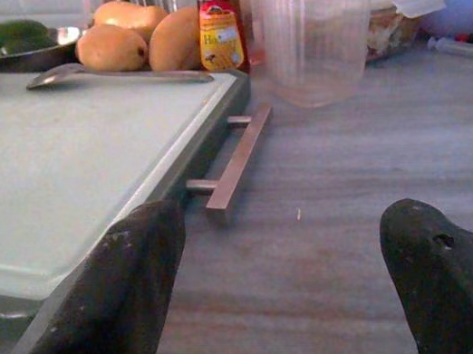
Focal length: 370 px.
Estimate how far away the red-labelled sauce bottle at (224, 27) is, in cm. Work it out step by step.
Real size ≈ 4.3 cm
Edges: (200, 29), (243, 27)
Size in the image = √((243 - 200)² + (29 - 27)²) = 43 px
Depth = focal length × real size / size in the image = 370 × 4.3 / 43 = 37.0 cm
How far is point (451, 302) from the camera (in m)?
0.065
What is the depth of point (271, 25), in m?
0.303
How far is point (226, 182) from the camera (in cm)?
20.7
